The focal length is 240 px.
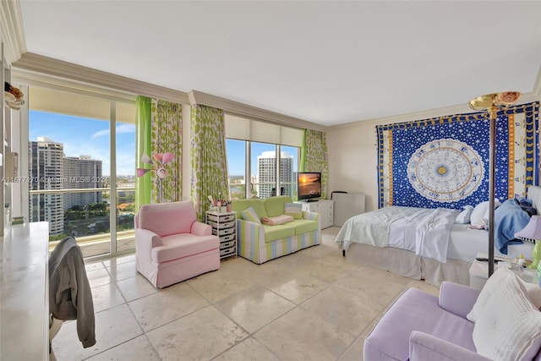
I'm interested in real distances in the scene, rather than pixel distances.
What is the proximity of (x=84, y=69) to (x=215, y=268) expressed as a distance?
287 centimetres

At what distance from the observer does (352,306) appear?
2379 mm

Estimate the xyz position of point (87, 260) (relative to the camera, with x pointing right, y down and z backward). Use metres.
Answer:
(-2.56, 1.12, -3.36)

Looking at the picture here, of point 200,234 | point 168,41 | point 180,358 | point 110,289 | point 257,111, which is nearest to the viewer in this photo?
point 180,358

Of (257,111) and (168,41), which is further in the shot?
(257,111)

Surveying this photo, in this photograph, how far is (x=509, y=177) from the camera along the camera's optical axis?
3.85 meters

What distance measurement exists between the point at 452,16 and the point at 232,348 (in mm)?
3069

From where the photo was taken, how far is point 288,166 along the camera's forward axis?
574 centimetres

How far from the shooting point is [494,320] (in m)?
1.14

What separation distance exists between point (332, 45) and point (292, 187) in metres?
3.82

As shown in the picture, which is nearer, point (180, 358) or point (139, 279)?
point (180, 358)

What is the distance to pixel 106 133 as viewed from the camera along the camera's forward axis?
3.53m

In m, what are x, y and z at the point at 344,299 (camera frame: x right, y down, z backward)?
(0.77, 1.24, -2.51)

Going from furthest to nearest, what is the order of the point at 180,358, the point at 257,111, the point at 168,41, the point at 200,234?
the point at 257,111 → the point at 200,234 → the point at 168,41 → the point at 180,358

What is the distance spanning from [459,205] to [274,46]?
14.0 feet

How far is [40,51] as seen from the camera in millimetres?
2455

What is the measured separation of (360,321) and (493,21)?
2729mm

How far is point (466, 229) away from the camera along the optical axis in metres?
2.98

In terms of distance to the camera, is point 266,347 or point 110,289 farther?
point 110,289

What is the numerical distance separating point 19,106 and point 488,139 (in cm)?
619

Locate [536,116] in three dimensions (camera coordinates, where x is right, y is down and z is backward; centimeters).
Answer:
(404, -98, -365)

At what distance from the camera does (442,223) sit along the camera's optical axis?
10.1 feet

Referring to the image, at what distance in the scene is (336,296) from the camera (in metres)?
2.57
